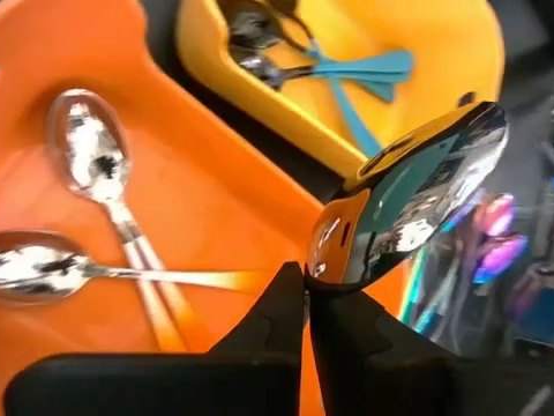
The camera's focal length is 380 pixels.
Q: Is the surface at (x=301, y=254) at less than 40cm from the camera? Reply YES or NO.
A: YES
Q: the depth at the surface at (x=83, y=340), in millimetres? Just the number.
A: 182
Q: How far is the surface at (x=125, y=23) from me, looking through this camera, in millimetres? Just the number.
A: 144
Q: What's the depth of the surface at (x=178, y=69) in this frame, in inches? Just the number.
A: 8.9
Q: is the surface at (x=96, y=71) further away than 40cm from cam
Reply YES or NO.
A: NO
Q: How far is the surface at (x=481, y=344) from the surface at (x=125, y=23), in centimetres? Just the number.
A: 39.2
